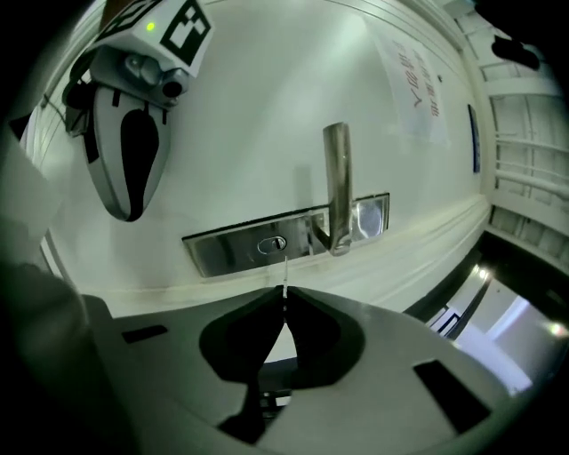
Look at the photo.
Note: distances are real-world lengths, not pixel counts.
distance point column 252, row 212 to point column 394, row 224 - 25.9 centimetres.
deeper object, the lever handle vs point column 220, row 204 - Point column 220, row 204.
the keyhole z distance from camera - 18.4 centimetres.
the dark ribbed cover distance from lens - Not in this picture.
